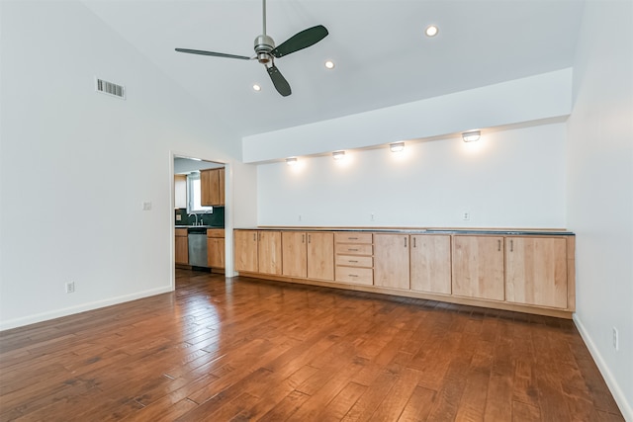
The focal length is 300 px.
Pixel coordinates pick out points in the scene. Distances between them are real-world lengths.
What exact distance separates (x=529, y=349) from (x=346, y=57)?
11.1 feet

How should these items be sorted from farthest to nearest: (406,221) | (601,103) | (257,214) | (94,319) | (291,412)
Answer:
(257,214)
(406,221)
(94,319)
(601,103)
(291,412)

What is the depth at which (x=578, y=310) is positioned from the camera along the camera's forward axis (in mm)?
2871

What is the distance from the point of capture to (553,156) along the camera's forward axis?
353cm

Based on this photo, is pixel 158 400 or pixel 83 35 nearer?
pixel 158 400

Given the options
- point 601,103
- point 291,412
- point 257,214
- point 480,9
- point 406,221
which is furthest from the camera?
point 257,214

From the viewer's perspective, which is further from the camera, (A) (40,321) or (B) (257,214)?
(B) (257,214)

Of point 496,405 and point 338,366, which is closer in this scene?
point 496,405

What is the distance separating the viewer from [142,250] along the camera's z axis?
412 cm

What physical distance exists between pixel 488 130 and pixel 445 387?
3.13 meters

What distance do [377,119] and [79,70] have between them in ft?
12.4

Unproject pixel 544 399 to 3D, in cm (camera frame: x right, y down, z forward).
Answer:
(132, 110, 174)

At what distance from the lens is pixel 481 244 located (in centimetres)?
340

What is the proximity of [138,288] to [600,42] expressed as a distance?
527cm

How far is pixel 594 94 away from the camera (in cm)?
226

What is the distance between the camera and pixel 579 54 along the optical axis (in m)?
2.78

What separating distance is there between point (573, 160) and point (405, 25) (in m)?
2.21

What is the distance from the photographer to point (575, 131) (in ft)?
9.85

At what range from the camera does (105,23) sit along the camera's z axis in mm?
3740

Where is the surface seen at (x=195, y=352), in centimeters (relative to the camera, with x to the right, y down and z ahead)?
(-98, 114, 242)

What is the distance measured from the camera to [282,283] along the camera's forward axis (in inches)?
199

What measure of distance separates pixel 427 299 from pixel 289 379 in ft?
8.06

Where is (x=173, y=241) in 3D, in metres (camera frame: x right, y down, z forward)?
(-2.13, 0.46, 4.48)
